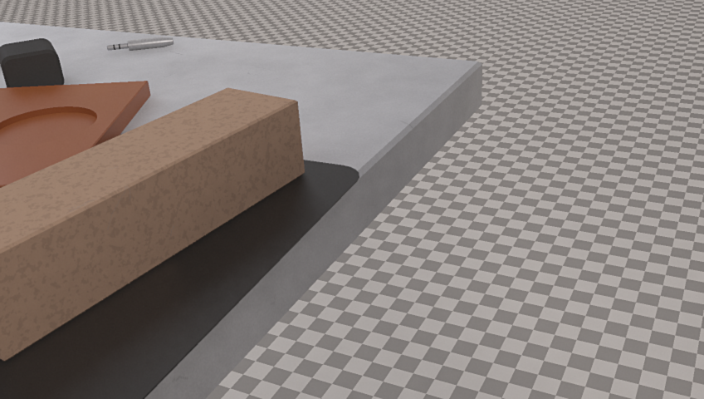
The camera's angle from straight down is 63°.
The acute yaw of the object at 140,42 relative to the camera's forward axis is 82°.
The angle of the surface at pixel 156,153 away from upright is 90°.
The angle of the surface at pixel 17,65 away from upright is 0°.
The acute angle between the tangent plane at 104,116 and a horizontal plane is 0°.
